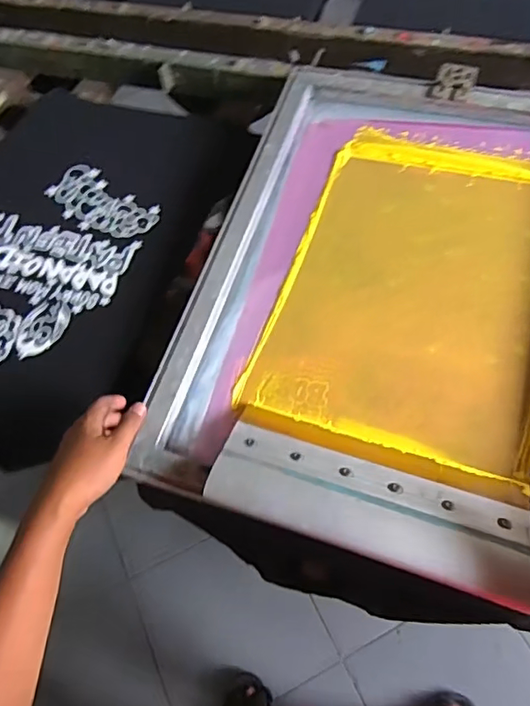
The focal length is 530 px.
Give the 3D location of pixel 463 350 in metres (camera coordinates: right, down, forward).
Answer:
(0.227, -0.003, 0.614)

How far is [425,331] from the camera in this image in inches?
24.89

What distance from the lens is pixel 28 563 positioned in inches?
16.42

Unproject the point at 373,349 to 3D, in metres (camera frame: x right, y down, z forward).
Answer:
(0.128, -0.005, 0.633)

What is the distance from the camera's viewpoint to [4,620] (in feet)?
1.283

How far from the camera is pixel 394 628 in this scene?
1293 millimetres

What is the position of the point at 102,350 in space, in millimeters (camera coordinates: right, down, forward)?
(-208, -3, 682)

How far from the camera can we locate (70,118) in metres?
0.963

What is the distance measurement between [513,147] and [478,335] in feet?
1.011

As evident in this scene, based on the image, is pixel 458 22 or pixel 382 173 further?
pixel 458 22

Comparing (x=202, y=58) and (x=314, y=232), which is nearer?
(x=314, y=232)

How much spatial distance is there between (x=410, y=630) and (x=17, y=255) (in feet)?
3.878

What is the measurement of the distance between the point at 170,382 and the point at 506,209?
19.27 inches

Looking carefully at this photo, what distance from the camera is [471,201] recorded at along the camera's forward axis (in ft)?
2.336

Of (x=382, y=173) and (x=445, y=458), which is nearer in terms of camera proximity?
(x=445, y=458)

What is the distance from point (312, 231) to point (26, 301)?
1.296 feet

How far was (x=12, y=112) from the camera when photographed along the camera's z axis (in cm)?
97.7

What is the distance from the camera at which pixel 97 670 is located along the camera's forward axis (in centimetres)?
131.7

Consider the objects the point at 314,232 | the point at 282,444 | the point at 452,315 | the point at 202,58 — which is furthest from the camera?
the point at 202,58

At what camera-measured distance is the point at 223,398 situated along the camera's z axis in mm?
615

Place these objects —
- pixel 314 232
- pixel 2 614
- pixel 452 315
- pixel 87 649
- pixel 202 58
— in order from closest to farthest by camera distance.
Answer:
pixel 2 614
pixel 452 315
pixel 314 232
pixel 202 58
pixel 87 649

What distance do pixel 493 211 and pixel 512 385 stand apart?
25.1cm

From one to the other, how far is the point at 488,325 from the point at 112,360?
0.459m
